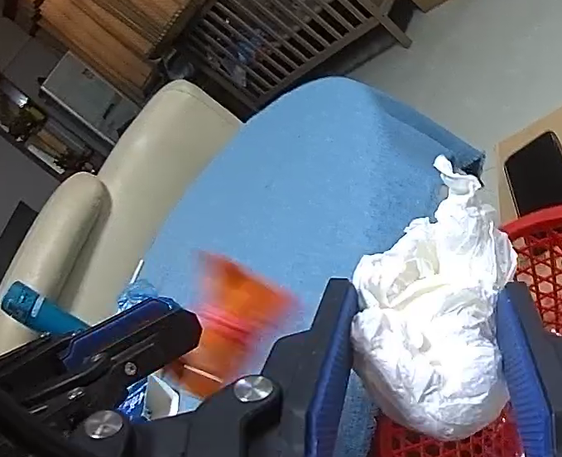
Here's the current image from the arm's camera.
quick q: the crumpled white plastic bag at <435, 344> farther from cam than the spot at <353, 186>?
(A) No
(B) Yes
(A) No

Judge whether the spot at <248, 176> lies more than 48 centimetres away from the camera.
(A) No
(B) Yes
(B) Yes

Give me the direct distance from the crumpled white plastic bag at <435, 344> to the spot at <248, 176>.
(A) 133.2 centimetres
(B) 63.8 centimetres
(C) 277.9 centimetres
(B) 63.8 centimetres

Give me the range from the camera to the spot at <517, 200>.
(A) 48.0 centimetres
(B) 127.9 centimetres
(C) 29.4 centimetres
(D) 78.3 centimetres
(A) 48.0 centimetres

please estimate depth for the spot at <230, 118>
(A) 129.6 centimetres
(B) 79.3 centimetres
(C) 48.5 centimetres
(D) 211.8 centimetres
(A) 129.6 centimetres

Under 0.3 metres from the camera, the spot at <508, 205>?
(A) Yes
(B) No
(B) No

